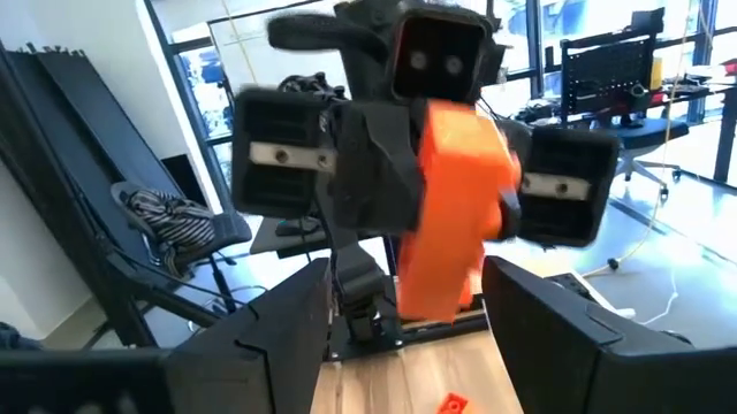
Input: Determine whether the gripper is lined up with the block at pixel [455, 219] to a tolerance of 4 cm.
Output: Yes.
